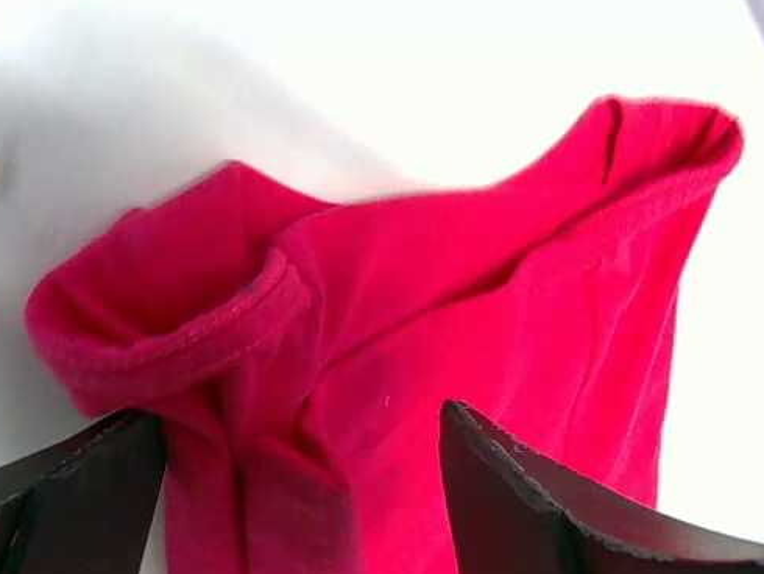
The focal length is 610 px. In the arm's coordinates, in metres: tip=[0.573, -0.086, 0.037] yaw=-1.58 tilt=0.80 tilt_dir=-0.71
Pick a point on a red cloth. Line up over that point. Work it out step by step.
Red cloth: pixel (298, 333)
Going straight down, the gripper lands at: (287, 401)
Error right in the picture ≈ 0.004 m
Error up in the picture ≈ 0.018 m
Picture right, in the arm's axes = (cos(yaw), sin(yaw)) = (cos(-1.58), sin(-1.58)) = (-0.009, -1.000)
Picture up, in the arm's axes = (-sin(yaw), cos(yaw)) = (1.000, -0.009)
Move = error right * picture right + error up * picture up = 0.004 * (-0.009, -1.000) + 0.018 * (1.000, -0.009) = (0.018, -0.004) m
Target = tip + move = (0.573, -0.086) + (0.018, -0.004) = (0.591, -0.090) m
Distance to move = sqrt(0.018^2 + (-0.004)^2) = 0.018 m
Lined up before moving (within 0.02 m)? 0.018 < 0.02, so yes
